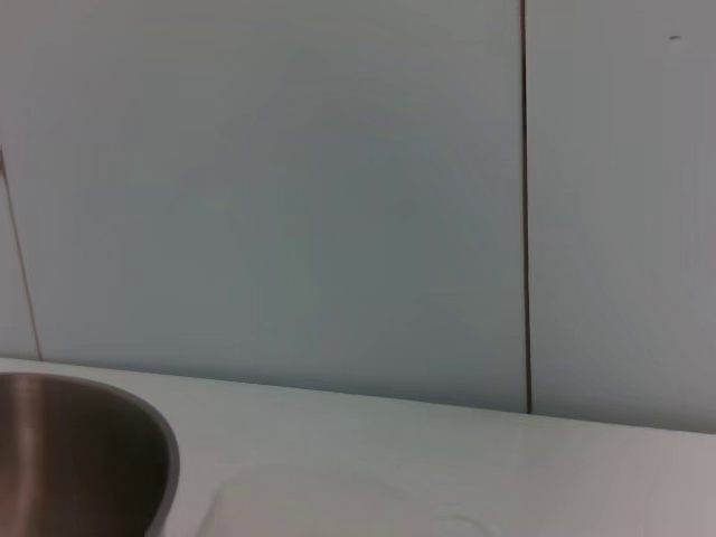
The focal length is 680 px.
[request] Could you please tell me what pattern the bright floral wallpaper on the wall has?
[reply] The wall isn't covered in floral wallpaper; it is made of plain, pale grey panels with thin dark seams.
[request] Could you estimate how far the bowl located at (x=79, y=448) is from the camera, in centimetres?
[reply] 25.3 centimeters.
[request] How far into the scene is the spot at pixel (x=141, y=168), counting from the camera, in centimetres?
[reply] 48.3 centimeters.
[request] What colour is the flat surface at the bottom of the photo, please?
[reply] White or off-white
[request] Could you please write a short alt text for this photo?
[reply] A rounded, smooth-rimmed object sits on a pale surface in front of a plain panelled wall.
